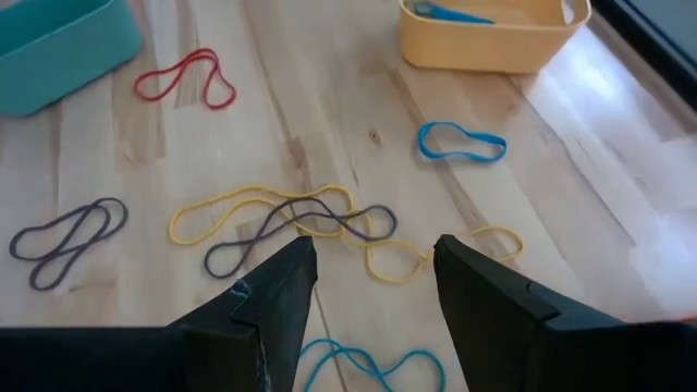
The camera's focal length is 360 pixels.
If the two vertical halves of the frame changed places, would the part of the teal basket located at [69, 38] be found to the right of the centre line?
Yes
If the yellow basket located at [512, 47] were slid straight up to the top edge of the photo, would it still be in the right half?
Yes
